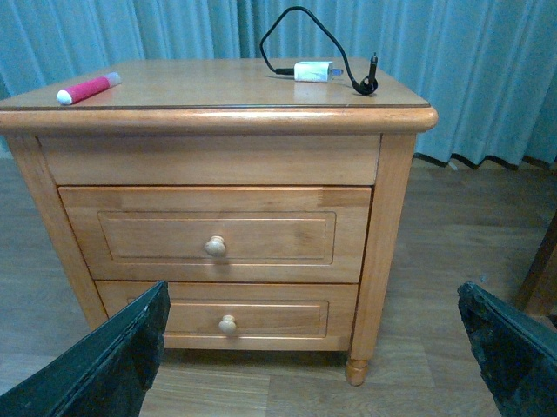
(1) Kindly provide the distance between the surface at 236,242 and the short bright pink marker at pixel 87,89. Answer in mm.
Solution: ~248 millimeters
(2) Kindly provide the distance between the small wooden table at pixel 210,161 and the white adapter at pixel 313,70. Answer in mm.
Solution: ~190 millimeters
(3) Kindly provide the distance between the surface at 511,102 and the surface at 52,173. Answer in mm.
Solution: ~1458 millimeters
